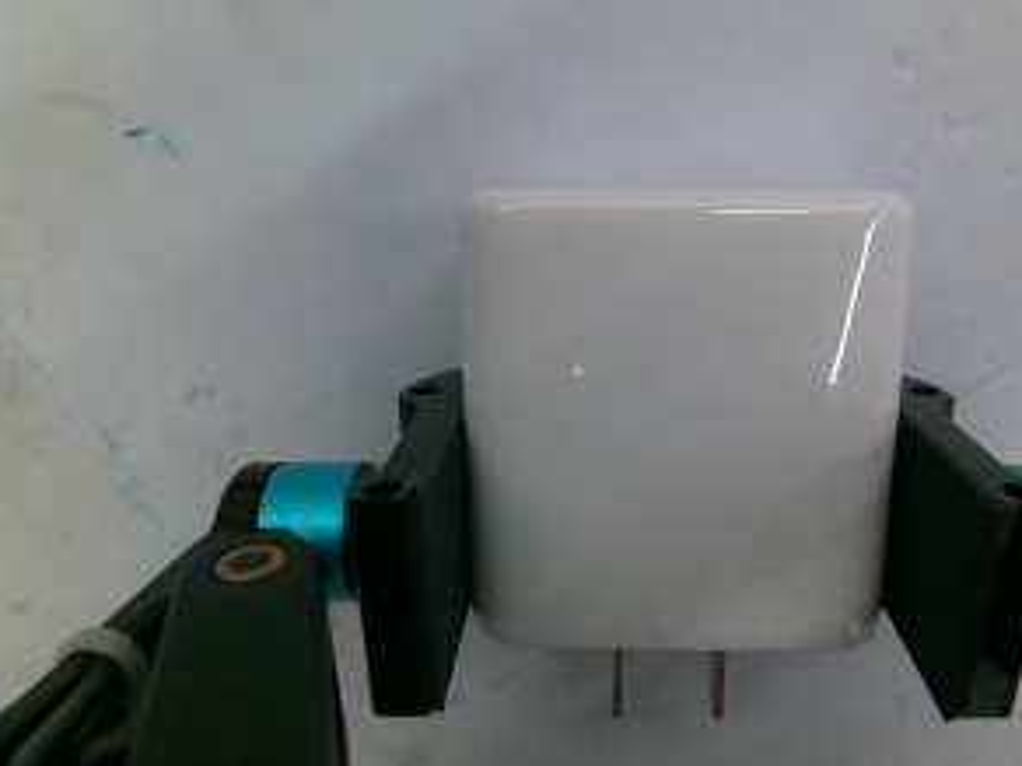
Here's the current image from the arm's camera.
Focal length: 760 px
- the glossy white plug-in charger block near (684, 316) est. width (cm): 4.0
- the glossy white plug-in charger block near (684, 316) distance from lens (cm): 6.8
